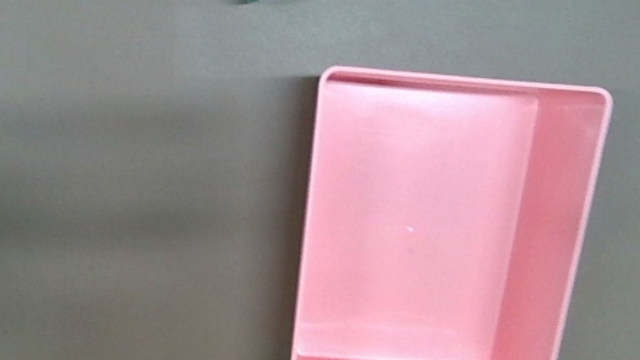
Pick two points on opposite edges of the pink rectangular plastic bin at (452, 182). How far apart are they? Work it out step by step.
Real size: about 25.0 cm
Opposite edges: (305, 238), (575, 265)
Size in the image = sqrt((575 - 305)^2 + (265 - 238)^2) = 271 px
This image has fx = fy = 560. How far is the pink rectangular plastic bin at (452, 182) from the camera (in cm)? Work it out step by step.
Depth = focal length * real size / size in the image = 560 * 25.0 / 271 = 51.7 cm
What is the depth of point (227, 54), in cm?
54.4
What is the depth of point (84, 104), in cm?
55.6
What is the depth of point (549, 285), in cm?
51.8
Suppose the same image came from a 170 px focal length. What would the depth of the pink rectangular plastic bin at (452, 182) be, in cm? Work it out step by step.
Depth = focal length * real size / size in the image = 170 * 25.0 / 271 = 15.7 cm
